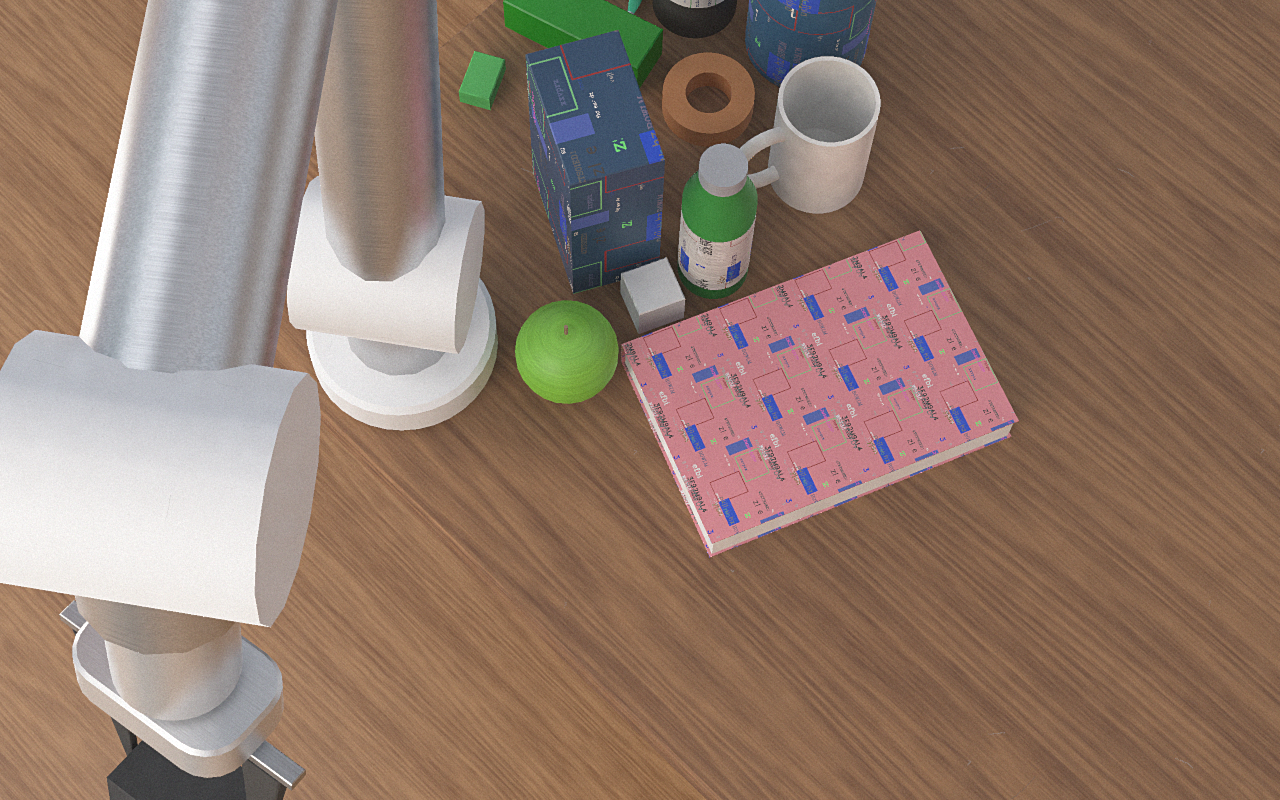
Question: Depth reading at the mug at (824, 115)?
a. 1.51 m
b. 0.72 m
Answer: a

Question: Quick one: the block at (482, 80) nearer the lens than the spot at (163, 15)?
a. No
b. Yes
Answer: a

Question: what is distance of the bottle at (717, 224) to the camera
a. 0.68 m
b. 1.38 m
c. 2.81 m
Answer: b

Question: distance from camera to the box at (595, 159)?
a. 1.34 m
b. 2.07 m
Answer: a

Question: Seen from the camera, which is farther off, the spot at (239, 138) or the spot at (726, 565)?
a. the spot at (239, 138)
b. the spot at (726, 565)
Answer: b

